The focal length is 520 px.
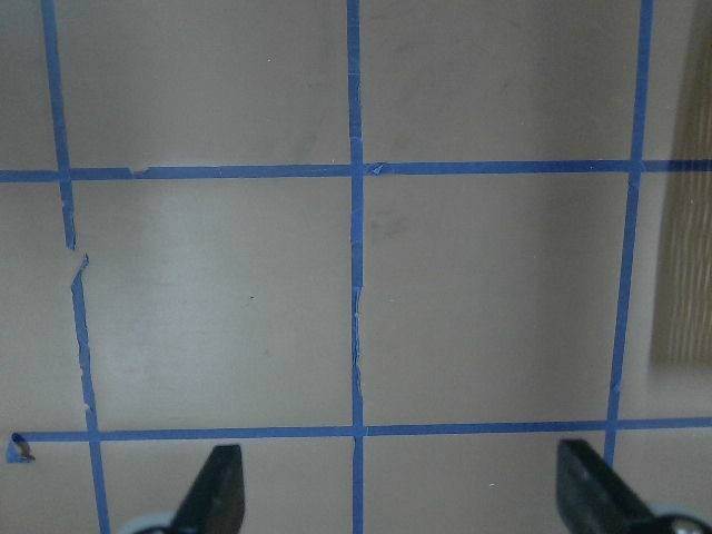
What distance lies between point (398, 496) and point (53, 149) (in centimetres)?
43.8

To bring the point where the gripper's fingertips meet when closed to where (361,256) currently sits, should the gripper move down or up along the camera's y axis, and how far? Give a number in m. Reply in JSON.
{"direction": "up", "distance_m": 0.067}

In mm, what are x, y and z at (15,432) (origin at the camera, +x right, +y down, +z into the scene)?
(-320, 154, 479)

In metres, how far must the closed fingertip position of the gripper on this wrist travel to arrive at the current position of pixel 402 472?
0.362

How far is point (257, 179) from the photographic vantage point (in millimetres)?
438

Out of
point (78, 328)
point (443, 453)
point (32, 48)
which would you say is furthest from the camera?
point (443, 453)

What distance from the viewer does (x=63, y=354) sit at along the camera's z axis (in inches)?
18.30

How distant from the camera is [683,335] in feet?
1.547

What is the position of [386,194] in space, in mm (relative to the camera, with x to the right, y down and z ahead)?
(24, -62, 442)

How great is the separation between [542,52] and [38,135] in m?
0.421

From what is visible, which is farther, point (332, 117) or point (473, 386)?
point (473, 386)

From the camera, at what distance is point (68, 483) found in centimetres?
49.0

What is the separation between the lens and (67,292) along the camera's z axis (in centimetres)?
45.4

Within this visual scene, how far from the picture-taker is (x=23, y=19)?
41.0 centimetres

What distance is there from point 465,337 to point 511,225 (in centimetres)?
10.8

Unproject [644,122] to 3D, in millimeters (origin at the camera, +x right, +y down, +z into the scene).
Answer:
(241, -121, 434)

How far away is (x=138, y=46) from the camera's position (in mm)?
415

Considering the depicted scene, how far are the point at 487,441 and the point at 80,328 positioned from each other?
386mm

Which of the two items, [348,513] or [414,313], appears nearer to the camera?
[414,313]

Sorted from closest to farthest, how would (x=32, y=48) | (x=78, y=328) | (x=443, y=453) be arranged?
(x=32, y=48)
(x=78, y=328)
(x=443, y=453)

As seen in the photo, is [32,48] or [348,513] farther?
[348,513]

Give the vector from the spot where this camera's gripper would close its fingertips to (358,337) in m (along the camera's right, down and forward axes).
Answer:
(-0.011, 0.006, 0.306)

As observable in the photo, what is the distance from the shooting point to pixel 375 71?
16.63 inches

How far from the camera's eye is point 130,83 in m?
0.421

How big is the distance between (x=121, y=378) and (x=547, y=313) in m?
0.390

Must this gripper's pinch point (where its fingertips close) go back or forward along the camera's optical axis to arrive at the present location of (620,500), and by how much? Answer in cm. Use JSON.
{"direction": "back", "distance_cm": 4.8}

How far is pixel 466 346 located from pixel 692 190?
237 mm
